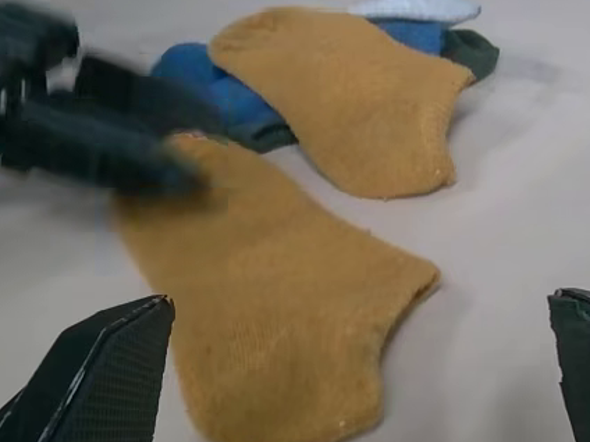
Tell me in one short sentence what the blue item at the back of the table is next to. The blue item is next to a mustard-coloured sock.
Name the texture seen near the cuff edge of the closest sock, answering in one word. Ribbed
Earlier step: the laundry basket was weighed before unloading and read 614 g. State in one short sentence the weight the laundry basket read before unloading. The laundry basket read 614 g before unloading.
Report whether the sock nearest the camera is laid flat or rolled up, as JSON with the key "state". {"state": "laid flat"}
Please report the distance between the lens and the sock at 277,325. Round it. Use a full sentence. From the lens, the sock at 277,325 is about 17 centimeters away.
